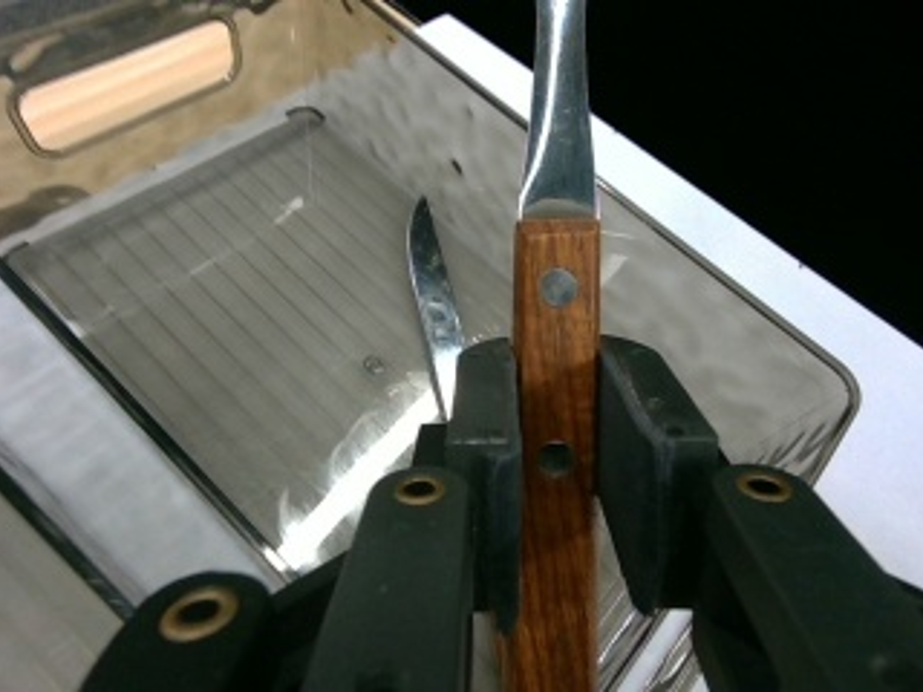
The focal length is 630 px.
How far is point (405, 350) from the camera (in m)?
0.248
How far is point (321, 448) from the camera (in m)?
0.222
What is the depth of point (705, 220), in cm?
32.4
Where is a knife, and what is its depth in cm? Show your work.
Pixel: (555, 358)
Edges: (510, 345), (597, 346)
Size in pixels = √((597 - 510)² + (346 - 345)²) = 87 px
Actual size ≈ 1.3 cm
Distance from the camera = focal length × actual size / size in pixels = 630 × 1.3 / 87 = 9.4 cm
